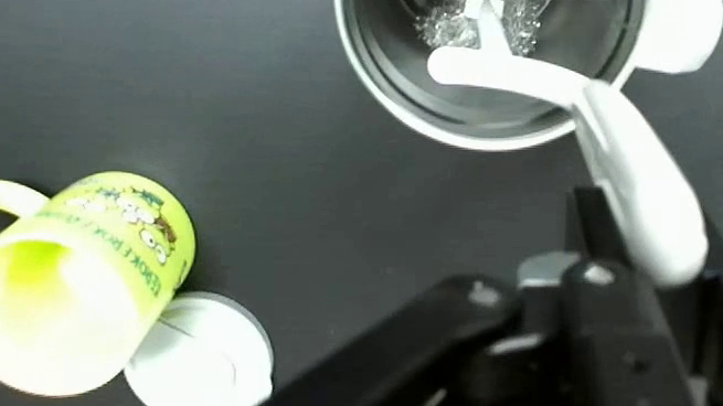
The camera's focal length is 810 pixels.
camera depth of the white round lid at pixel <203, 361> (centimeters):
50.8
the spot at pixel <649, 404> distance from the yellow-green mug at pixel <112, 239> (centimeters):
36.1
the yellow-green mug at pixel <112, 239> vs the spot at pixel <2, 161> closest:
yellow-green mug at pixel <112, 239>
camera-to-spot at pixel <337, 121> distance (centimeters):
46.3
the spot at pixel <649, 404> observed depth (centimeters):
8.8
